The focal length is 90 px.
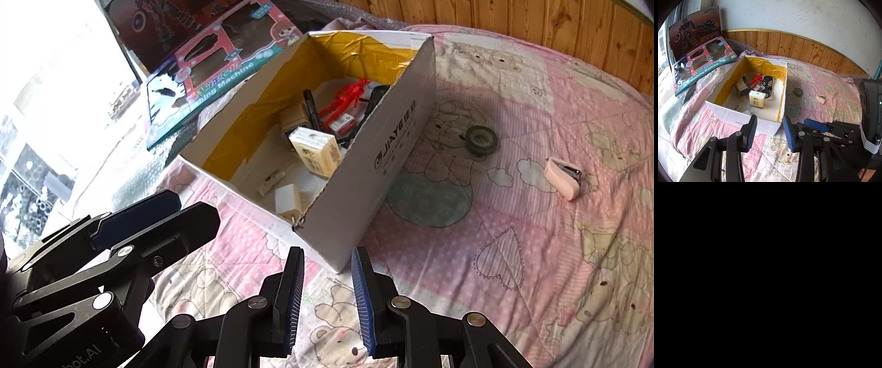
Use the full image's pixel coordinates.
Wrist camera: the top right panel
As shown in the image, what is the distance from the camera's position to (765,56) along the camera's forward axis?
65.8 centimetres

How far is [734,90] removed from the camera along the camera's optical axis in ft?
1.215

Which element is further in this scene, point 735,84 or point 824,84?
point 824,84

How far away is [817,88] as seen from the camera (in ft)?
1.530

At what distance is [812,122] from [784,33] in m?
0.623

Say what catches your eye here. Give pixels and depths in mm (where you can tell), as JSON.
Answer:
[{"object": "cardboard box", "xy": [747, 120]}, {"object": "small brown carton", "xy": [741, 89], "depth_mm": 339}, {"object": "pink quilt", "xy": [819, 78], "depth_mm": 555}]

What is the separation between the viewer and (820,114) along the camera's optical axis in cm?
35.0

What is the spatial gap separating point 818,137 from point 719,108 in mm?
225

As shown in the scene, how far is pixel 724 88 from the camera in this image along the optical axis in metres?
0.297

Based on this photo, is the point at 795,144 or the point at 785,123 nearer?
the point at 795,144

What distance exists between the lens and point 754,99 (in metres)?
0.301

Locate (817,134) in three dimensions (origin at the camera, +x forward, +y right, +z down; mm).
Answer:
(78, 54, 44)

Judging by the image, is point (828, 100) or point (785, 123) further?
point (828, 100)

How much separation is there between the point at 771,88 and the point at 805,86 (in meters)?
0.213

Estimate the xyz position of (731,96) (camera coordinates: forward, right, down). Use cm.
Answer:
(35.1, -17.1, 0.7)

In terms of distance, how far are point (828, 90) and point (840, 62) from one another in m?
0.380

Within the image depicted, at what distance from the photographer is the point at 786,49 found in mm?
605

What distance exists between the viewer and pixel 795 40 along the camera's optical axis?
539 millimetres
